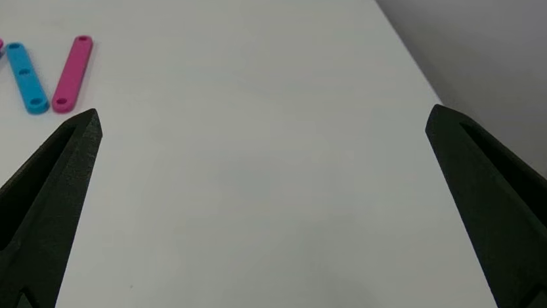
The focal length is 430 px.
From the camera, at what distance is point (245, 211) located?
0.294 meters

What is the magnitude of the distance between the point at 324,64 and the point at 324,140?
0.136 metres

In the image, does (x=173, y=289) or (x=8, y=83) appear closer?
(x=173, y=289)

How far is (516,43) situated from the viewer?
1.592ft

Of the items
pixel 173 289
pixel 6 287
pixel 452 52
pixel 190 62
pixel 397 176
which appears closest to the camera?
pixel 6 287

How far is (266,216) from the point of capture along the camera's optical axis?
29.4cm

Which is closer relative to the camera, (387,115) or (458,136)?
(458,136)

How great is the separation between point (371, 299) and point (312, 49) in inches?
12.21

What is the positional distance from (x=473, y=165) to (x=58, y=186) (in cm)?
9.6

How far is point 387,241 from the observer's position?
0.294 m

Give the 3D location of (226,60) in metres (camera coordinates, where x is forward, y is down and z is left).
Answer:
(0.444, -0.099, 0.050)

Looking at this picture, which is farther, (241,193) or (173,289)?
(241,193)

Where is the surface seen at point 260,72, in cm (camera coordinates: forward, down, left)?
(43.6, -8.3, 1.4)

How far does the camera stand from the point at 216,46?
18.26 inches

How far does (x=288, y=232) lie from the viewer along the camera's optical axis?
0.286 metres

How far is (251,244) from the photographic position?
274 millimetres

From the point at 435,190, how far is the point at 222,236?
0.559 ft

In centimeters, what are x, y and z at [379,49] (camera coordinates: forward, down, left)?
(51.6, -12.4, -12.4)

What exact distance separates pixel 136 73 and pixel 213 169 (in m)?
0.148

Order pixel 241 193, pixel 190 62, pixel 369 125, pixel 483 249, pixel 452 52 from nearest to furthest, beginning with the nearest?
pixel 483 249, pixel 241 193, pixel 369 125, pixel 190 62, pixel 452 52

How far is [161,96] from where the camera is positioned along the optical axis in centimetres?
37.9

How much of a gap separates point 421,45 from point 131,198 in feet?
1.603

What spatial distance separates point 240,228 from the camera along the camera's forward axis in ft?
0.923
